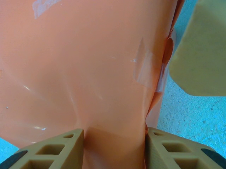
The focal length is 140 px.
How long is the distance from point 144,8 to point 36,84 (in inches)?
3.97

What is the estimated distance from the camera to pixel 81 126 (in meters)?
0.09

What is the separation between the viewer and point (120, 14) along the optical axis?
91 mm

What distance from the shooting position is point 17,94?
122mm

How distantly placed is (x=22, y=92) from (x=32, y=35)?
5.2 centimetres

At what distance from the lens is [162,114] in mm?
141

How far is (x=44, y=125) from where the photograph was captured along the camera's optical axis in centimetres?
11.0

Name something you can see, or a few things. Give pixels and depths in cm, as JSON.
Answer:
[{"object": "paper", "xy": [81, 70], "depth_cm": 9.7}]

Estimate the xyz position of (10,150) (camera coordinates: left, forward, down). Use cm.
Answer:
(16.9, 22.8, 11.3)

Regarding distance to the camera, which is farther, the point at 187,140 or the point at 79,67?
the point at 79,67

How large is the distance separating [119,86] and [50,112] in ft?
0.21

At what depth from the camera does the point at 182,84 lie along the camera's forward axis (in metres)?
0.06

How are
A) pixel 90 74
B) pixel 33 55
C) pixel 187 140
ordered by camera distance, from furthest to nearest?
pixel 33 55 > pixel 90 74 > pixel 187 140

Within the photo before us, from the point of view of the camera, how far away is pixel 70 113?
99 mm

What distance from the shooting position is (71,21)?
0.11m

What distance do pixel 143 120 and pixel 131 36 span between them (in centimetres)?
5.1

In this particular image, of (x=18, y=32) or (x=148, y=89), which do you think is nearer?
(x=148, y=89)

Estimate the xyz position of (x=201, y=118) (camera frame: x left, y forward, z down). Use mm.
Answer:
(-83, 127, 32)
